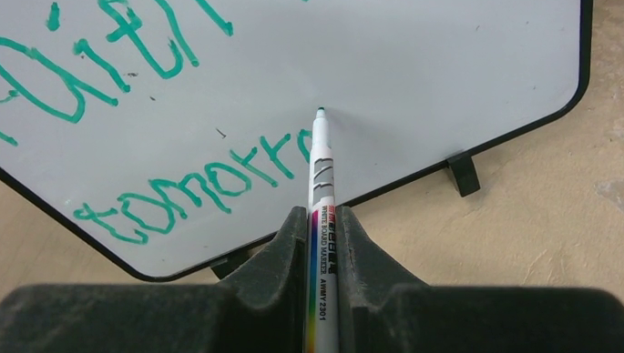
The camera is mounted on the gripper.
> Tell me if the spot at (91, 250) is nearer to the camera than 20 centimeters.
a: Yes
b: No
b
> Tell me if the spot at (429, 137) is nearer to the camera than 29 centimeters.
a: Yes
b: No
a
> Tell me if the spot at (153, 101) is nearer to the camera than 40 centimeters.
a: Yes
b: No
a
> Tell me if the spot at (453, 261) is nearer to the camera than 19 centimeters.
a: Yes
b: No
b
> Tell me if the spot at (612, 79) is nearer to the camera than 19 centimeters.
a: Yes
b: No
b
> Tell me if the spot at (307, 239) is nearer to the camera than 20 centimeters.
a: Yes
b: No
a
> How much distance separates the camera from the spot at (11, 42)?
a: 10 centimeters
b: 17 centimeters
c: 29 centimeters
b
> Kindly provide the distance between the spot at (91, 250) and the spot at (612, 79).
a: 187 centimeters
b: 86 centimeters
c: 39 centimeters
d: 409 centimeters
c
